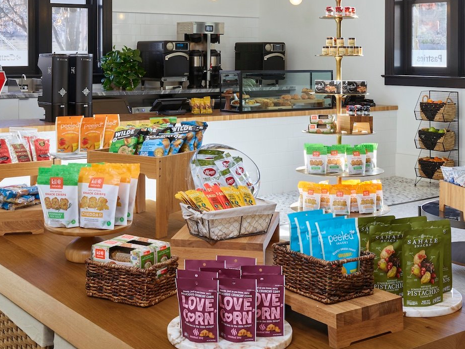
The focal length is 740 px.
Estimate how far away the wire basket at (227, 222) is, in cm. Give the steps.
Edge pixels: (181, 214), (275, 209)
Physical span ≈ 24.8 cm
Apparent span = √((275 - 181)² + (214 - 209)²) = 94 px
Distance = focal length · physical span / apparent span = 740 · 24.8 / 94 = 195.2 cm
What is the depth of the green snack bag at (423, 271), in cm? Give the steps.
Edge pixels: (425, 226), (424, 306)
Physical span ≈ 18.8 cm
Apparent span = √((425 - 424)² + (306 - 226)²) = 80 px
Distance = focal length · physical span / apparent span = 740 · 18.8 / 80 = 173.9 cm
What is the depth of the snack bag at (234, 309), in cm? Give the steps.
Edge pixels: (237, 278), (237, 342)
Physical span ≈ 13.3 cm
Apparent span = 342 - 278 = 64 px
Distance = focal length · physical span / apparent span = 740 · 13.3 / 64 = 153.8 cm
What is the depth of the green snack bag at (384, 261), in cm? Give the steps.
Edge pixels: (384, 216), (384, 290)
Physical span ≈ 17.3 cm
Apparent span = 290 - 216 = 74 px
Distance = focal length · physical span / apparent span = 740 · 17.3 / 74 = 173.0 cm
